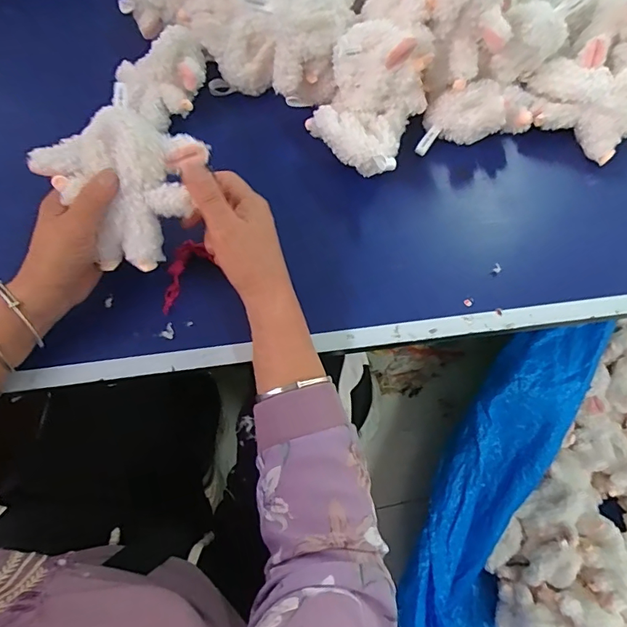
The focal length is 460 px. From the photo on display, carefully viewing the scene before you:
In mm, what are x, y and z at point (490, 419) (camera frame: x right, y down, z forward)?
(302, 181, 787)

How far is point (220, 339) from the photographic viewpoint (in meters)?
0.436

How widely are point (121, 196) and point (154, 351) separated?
0.142 metres

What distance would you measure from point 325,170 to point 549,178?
0.833 feet

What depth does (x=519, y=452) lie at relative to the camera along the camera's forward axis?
0.788m

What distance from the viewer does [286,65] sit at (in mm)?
484

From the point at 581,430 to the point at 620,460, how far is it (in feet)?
0.240

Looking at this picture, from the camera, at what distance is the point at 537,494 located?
2.610 ft

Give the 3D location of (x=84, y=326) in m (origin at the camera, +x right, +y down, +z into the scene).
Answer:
(-0.218, 0.013, 0.438)

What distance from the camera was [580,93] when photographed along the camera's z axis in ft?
1.599

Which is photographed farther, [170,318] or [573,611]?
[573,611]

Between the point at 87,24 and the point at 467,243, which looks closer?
the point at 467,243

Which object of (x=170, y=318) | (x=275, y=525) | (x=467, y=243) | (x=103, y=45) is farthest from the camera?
(x=103, y=45)

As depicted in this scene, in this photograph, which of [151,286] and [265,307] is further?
[151,286]

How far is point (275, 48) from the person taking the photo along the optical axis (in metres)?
0.480

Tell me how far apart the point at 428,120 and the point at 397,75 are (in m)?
0.067

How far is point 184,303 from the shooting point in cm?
44.8

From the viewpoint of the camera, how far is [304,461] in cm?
36.0

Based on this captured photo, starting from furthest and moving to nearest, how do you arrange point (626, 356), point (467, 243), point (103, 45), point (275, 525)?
1. point (626, 356)
2. point (103, 45)
3. point (467, 243)
4. point (275, 525)

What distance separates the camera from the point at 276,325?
0.388m

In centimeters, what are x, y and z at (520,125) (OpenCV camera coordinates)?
(21.8, -19.8, 48.6)

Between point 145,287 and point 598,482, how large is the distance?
0.853 metres

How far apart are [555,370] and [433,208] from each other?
0.445 metres
